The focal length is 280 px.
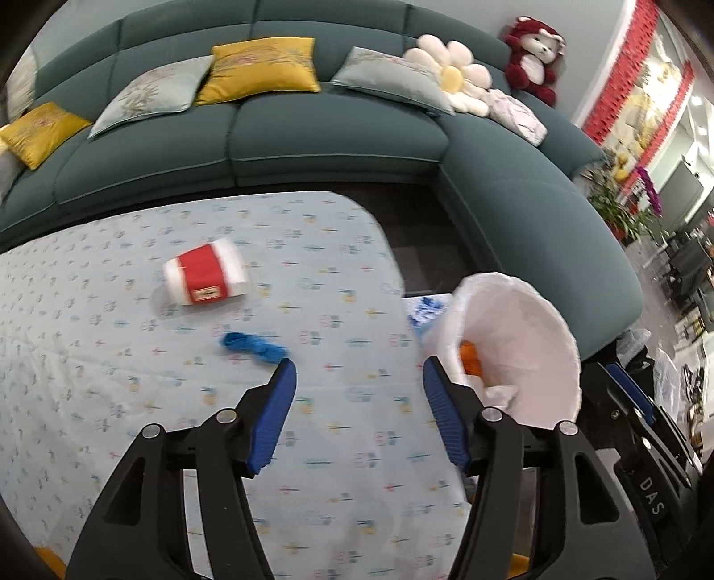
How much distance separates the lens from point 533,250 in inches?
21.92

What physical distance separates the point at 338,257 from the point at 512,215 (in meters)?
0.519

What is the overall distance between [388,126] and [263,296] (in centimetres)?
70.6

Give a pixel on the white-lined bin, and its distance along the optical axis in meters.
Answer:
(517, 347), 0.414 meters

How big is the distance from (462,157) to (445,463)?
2.764ft

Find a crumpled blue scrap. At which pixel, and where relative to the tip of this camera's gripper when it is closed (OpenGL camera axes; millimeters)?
(253, 347), offset (-104, -22, -126)

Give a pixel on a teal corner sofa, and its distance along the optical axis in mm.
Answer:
[339, 134], 707 mm

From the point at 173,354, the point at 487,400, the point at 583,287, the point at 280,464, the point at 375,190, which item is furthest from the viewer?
the point at 375,190

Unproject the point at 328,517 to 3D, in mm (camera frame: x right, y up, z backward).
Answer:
(-27, -208, -188)

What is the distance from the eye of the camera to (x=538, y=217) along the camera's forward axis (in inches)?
23.54

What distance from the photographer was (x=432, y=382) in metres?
0.105

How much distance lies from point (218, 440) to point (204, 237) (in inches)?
13.35

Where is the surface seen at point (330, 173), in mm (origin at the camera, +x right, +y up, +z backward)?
(-84, 367, -806)

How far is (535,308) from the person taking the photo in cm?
36.3

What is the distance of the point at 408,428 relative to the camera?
0.249 m

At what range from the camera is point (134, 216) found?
0.328 meters

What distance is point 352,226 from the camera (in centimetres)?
38.8

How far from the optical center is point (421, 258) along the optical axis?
1.004m

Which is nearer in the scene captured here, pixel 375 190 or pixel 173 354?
pixel 173 354

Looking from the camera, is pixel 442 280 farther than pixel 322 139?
Yes
